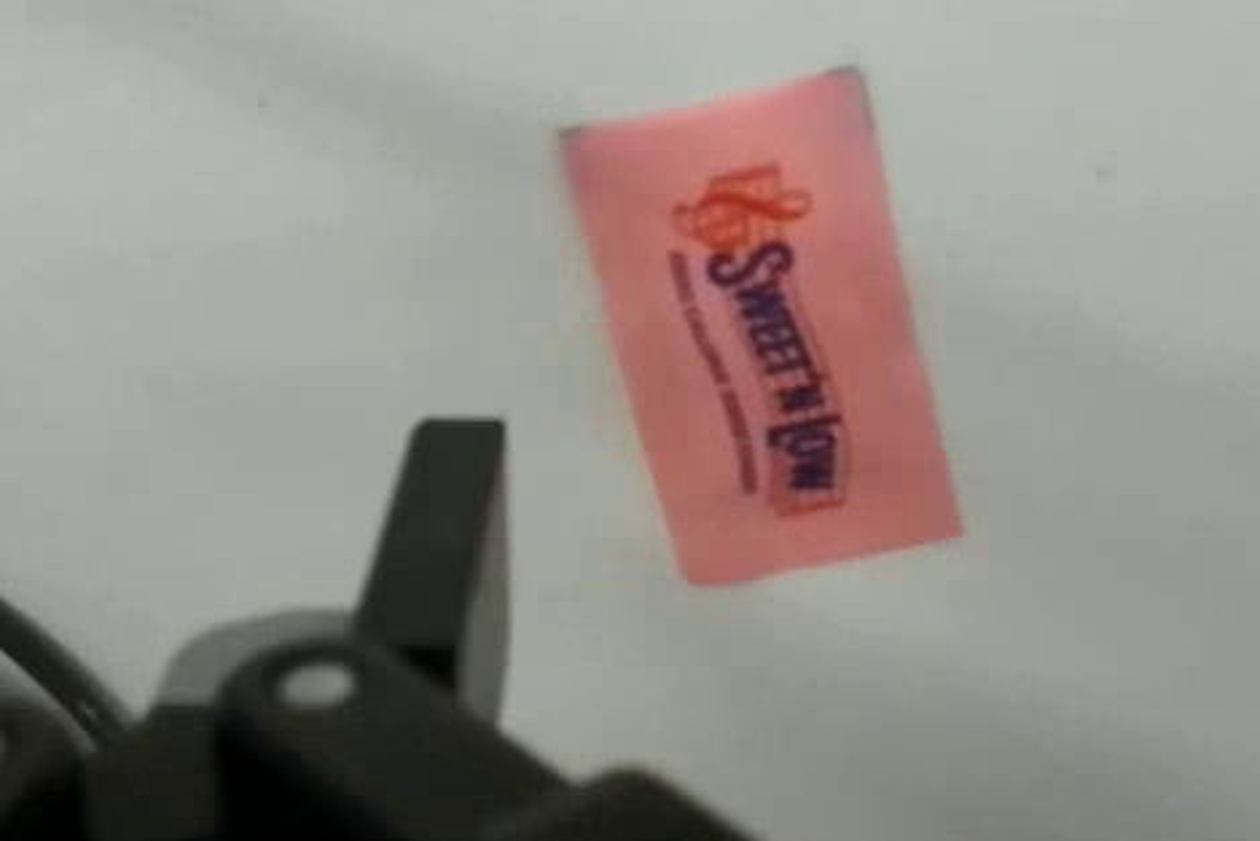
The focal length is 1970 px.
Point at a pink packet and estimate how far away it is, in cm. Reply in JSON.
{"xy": [734, 210], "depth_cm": 23.9}
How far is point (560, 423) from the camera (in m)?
0.251
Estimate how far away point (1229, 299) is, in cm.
23.7
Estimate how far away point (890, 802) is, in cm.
26.7
